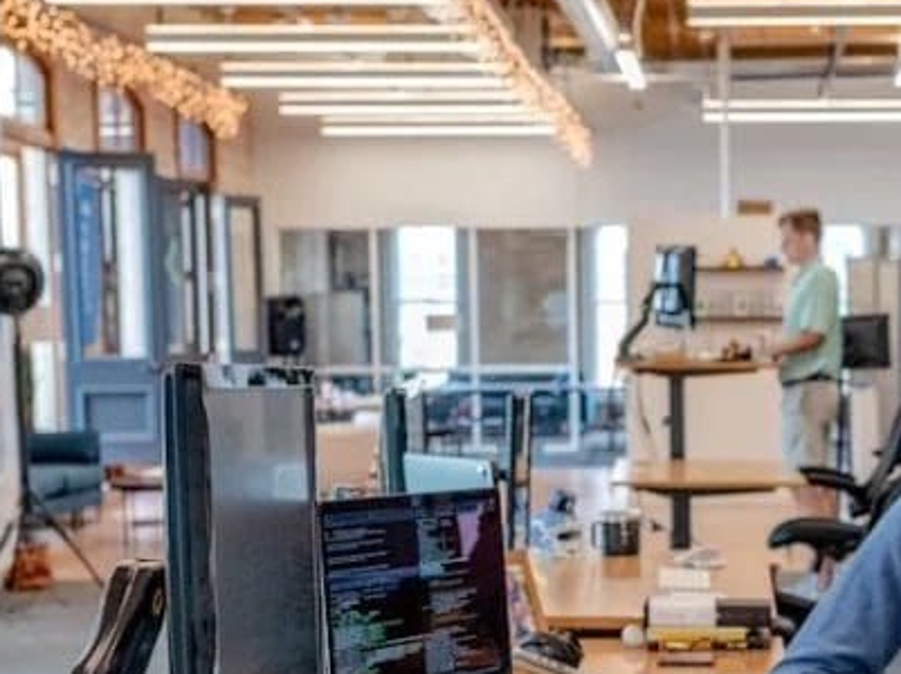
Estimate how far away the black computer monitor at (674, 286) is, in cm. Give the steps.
Edges: (675, 244), (673, 328)
Physical span ≈ 29.9 cm
Apparent span = √((675 − 673)² + (328 − 244)²) = 84 px
Focal length ≈ 2270 px
Distance = focal length × physical span ÷ apparent span = 2270 × 29.9 ÷ 84 = 808.0 cm
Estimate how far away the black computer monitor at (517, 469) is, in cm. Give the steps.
Edges: (521, 390), (515, 549)
Physical span ≈ 34.6 cm
Apparent span = √((521 − 515)² + (549 − 390)²) = 159 px
Distance = focal length × physical span ÷ apparent span = 2270 × 34.6 ÷ 159 = 494.0 cm
